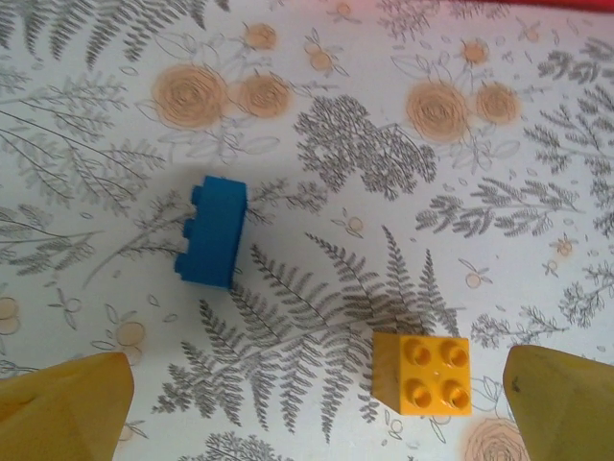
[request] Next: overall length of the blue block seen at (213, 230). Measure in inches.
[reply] roughly 1.9 inches
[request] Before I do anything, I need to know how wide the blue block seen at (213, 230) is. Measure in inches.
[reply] roughly 1.0 inches
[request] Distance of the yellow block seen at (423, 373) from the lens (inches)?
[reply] roughly 6.1 inches
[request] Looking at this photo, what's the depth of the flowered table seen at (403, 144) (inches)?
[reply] roughly 8.7 inches
